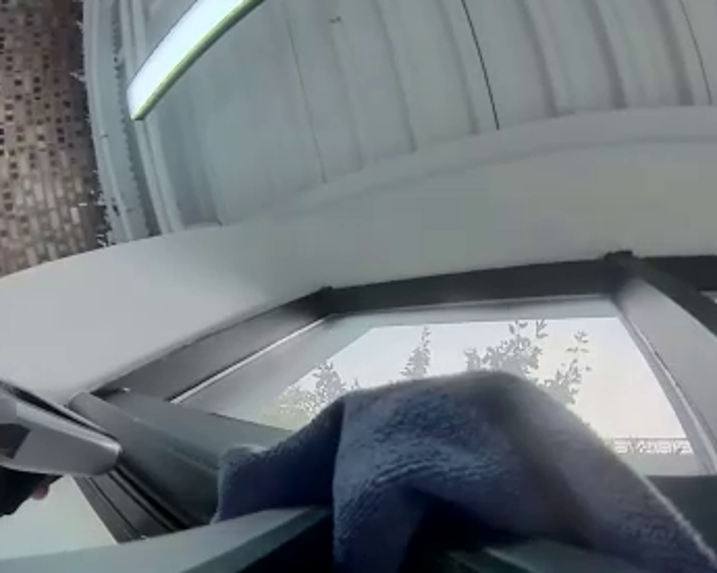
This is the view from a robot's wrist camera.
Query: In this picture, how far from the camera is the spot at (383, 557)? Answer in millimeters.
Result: Roughly 68 millimeters.
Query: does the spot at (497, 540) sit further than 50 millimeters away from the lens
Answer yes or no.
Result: Yes.
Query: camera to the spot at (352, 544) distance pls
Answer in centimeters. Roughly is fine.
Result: Roughly 7 centimeters.
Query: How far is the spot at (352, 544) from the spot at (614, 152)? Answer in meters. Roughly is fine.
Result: Roughly 0.84 meters.
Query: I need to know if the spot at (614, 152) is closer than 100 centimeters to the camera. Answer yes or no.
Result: Yes.
